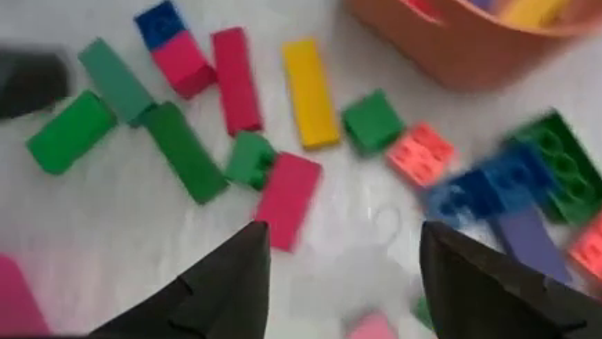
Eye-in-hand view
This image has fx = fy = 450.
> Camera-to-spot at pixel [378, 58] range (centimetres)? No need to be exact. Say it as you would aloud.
Thirty-two centimetres
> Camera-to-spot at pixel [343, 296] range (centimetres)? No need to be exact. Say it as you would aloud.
Twenty-nine centimetres
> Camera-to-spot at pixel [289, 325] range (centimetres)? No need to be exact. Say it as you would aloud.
Twenty-nine centimetres
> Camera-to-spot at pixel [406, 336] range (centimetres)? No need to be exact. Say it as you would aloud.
Twenty-eight centimetres
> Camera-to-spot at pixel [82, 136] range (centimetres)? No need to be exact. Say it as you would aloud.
Thirty-two centimetres
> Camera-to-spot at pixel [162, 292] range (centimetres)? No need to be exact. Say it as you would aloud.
Seven centimetres
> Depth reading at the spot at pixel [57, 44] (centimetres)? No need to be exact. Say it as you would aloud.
Thirty-six centimetres
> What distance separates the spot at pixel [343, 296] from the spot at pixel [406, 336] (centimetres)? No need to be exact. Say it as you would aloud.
Four centimetres
